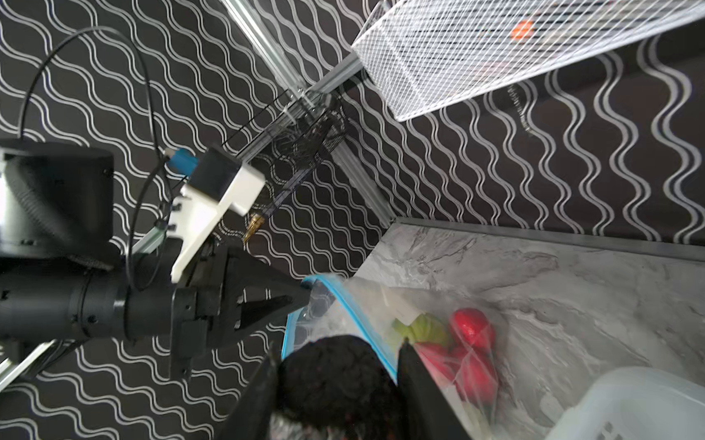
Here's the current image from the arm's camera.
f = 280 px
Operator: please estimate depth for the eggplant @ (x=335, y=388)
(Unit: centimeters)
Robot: It's 8.2 cm away.
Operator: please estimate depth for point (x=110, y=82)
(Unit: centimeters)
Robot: It's 48.7 cm away.
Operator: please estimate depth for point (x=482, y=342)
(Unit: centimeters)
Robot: It's 39.5 cm away.
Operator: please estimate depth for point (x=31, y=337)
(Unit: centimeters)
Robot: It's 16.9 cm away.
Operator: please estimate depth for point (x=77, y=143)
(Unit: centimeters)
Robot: It's 46.9 cm away.
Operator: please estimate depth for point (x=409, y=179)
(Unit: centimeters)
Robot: It's 68.4 cm away.
